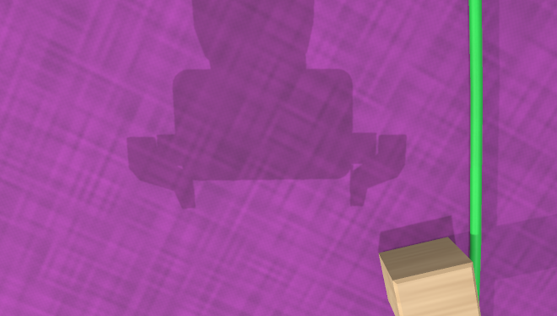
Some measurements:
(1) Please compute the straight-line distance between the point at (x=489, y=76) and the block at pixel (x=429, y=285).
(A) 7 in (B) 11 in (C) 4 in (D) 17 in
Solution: (C) 4 in
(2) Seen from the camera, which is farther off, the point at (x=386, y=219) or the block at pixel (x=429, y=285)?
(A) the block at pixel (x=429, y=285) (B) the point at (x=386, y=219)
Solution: (B) the point at (x=386, y=219)
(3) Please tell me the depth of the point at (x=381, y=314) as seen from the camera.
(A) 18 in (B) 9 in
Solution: (B) 9 in
